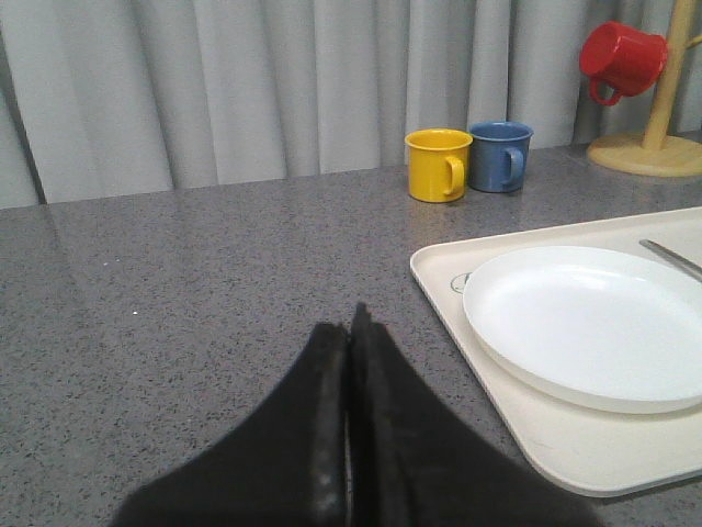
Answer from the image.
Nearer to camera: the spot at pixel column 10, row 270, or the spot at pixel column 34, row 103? spot at pixel column 10, row 270
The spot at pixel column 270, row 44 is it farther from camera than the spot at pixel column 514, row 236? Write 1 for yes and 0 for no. 1
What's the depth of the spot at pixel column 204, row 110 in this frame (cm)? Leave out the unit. 68.1
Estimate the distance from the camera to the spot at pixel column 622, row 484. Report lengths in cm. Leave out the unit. 28.1
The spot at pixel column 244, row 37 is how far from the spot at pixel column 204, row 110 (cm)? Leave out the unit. 10.3
